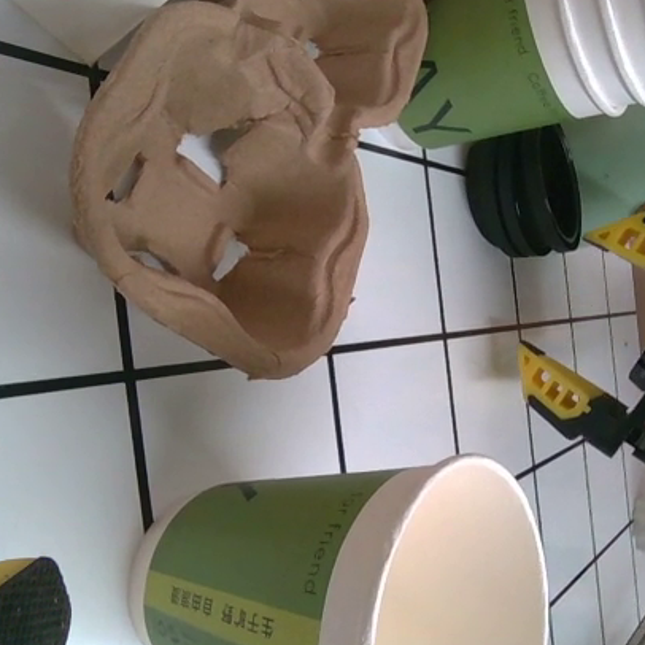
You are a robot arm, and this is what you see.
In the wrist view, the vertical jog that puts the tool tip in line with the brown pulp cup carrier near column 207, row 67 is 6.7 cm up.
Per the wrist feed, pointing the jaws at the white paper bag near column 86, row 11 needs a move up.
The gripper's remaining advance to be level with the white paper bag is 14.0 cm.
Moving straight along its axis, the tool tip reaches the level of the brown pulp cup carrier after 15.6 cm.
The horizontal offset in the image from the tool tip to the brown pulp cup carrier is 5.2 cm left.
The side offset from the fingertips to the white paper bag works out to 8.3 cm left.
